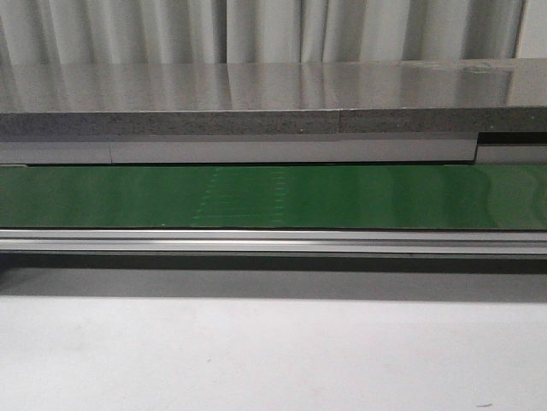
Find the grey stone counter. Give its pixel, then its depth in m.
(509, 96), 1.203 m
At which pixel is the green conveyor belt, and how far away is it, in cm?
(437, 197), 40.4 cm
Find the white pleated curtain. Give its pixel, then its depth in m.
(32, 32), 1.270 m
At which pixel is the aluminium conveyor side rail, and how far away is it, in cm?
(215, 241), 36.7 cm
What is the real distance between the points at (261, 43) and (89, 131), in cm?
71.6
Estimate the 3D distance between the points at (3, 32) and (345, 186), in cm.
134.8
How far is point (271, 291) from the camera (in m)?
0.388
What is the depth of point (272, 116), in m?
0.649
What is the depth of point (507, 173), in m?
0.450
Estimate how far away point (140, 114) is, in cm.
65.5
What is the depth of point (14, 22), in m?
1.237
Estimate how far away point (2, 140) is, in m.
0.698
